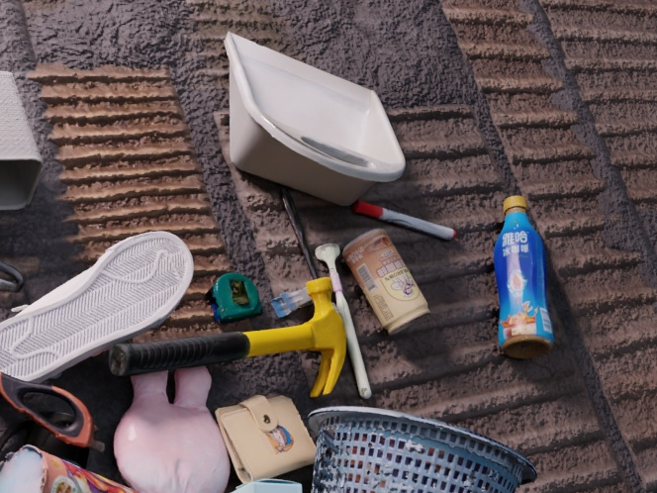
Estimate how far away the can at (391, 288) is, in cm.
106.4
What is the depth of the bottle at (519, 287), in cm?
115.7
